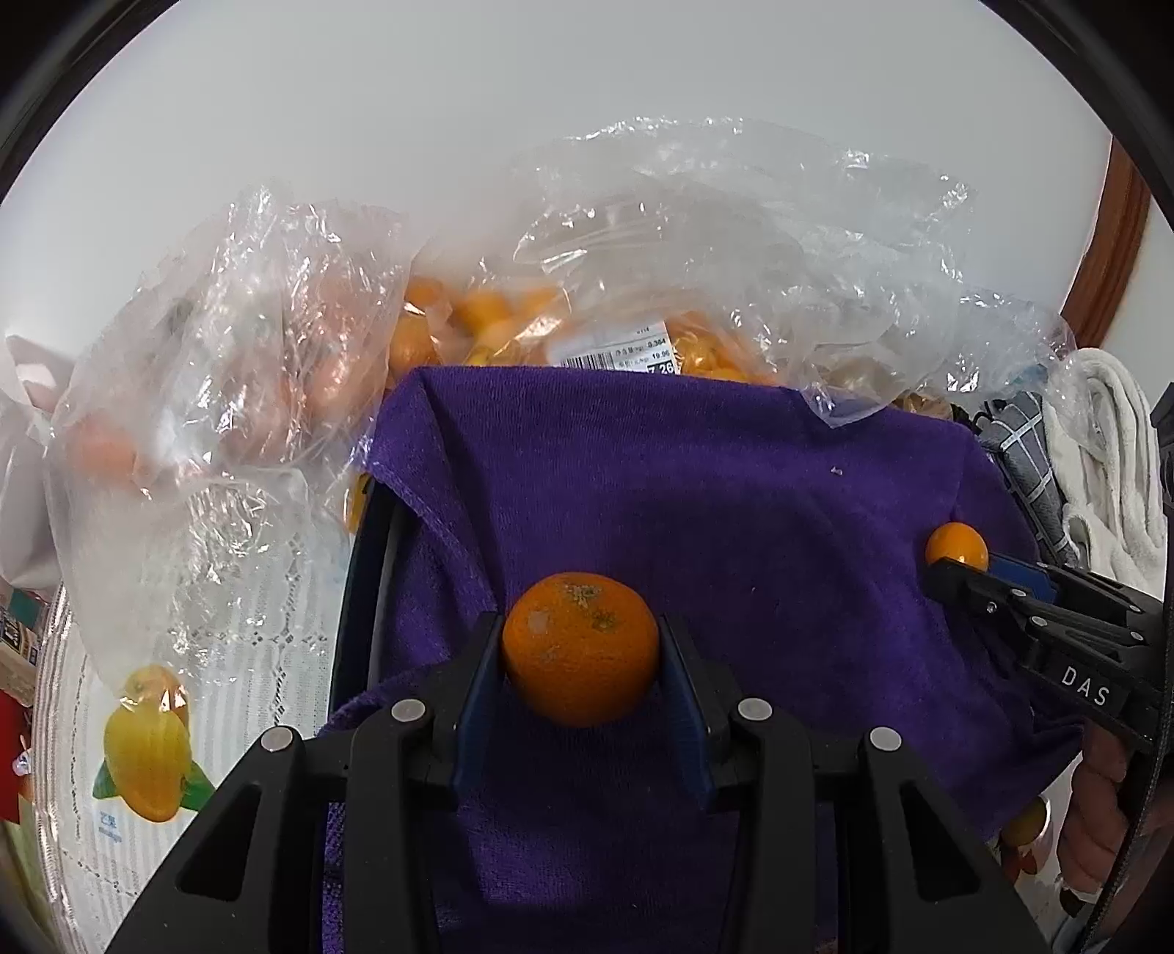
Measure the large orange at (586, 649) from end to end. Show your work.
Actual size ≈ 3.7 cm
Edges: (502, 649), (658, 649)
Apparent size = 658 - 502 = 156 px
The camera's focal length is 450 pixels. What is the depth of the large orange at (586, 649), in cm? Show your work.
Distance from the camera = focal length × actual size / apparent size = 450 × 3.7 / 156 = 10.7 cm
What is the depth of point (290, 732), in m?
0.064
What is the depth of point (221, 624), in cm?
12.8
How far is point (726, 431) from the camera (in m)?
0.191
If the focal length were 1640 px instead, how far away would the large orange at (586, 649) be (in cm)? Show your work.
Distance from the camera = focal length × actual size / apparent size = 1640 × 3.7 / 156 = 38.9 cm
